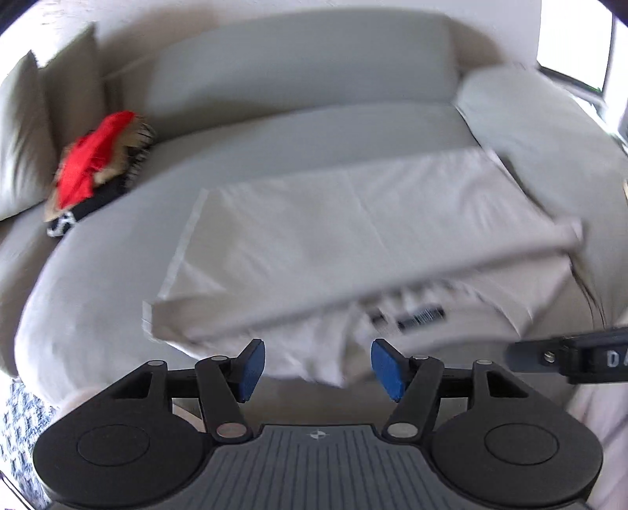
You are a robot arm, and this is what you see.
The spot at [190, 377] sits 8.5cm from the camera.
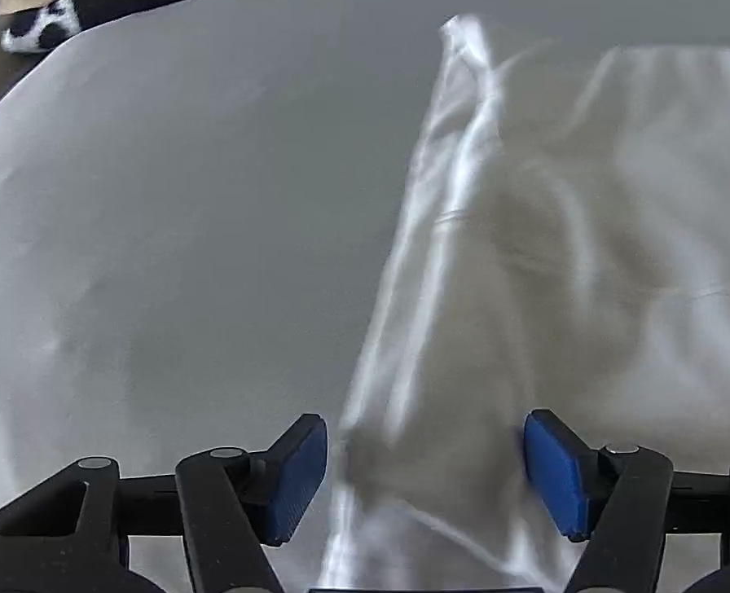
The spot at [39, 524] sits 7.6cm from the camera.
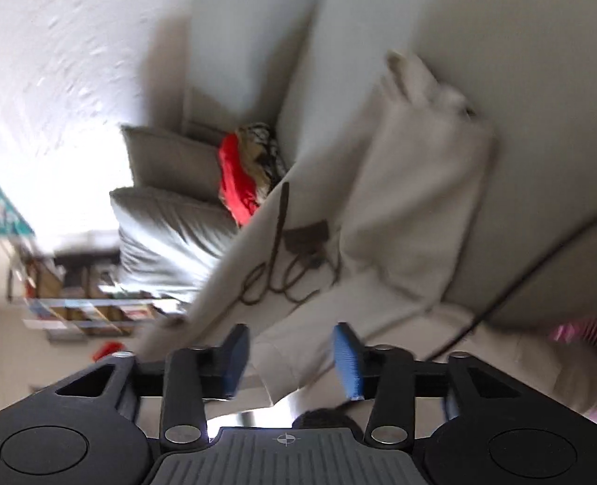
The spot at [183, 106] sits 98.3cm from the camera.
